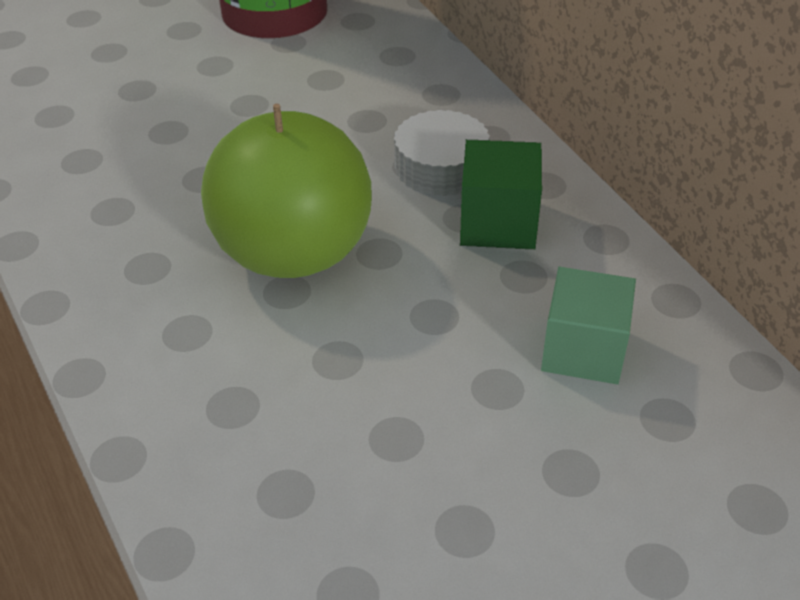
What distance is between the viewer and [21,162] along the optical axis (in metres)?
0.419

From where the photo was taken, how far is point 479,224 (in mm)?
369

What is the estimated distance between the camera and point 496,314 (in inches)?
13.83

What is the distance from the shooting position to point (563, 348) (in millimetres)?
321

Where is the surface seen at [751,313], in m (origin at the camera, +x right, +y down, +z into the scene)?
(0.124, 0.005, 0.344)

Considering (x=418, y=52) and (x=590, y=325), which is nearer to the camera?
(x=590, y=325)

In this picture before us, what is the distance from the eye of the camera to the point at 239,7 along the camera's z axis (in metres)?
0.481

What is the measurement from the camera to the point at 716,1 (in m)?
0.309

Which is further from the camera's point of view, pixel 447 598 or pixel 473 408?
pixel 473 408

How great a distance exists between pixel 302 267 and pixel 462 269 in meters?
0.063

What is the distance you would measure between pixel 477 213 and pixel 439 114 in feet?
0.224

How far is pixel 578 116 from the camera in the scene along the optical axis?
40.6 cm

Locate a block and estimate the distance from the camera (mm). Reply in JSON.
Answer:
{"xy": [588, 325], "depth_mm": 311}

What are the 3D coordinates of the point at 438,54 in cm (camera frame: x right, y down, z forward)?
(1.9, -12.0, 47.6)

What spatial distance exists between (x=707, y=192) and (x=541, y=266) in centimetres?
6.5

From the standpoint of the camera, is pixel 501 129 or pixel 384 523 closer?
pixel 384 523

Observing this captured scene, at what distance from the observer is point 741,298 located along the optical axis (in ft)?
1.136

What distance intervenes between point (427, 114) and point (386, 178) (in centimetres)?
3.3
